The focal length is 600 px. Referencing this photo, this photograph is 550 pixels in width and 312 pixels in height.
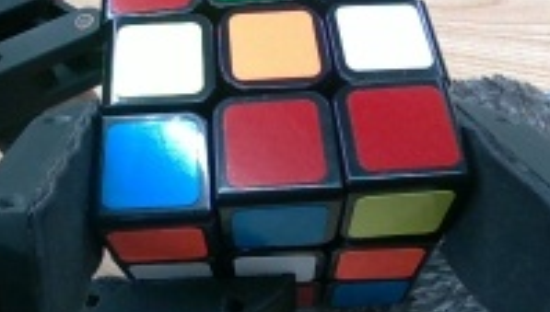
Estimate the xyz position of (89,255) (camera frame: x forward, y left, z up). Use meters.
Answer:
(0.085, 0.026, -0.014)

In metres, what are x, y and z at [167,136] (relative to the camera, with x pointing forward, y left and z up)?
(0.087, 0.016, 0.003)

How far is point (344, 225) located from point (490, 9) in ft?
0.75

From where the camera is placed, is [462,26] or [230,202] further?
[462,26]

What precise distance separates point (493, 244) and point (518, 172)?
0.041 feet

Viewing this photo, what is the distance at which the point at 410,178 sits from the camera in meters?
0.08

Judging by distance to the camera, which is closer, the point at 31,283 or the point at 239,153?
the point at 31,283

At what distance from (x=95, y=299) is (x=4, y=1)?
0.08 metres

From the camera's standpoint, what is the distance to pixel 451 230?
95 millimetres

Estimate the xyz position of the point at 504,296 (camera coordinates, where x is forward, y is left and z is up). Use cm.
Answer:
(8.4, -3.0, -1.8)

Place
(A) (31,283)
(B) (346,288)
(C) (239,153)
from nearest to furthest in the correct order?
(A) (31,283), (C) (239,153), (B) (346,288)

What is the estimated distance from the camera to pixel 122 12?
0.10 metres

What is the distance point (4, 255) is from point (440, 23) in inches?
10.31

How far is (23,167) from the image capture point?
71 mm

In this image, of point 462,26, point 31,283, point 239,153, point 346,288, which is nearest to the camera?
point 31,283

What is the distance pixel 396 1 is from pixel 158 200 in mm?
51

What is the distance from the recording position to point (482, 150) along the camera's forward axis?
0.277ft

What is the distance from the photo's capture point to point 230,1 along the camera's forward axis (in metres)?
0.10

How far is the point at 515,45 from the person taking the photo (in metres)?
0.27

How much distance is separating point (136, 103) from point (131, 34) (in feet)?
0.05

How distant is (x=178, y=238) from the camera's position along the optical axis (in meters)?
0.10

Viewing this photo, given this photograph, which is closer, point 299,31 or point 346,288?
point 299,31

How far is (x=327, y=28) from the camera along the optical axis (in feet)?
0.31
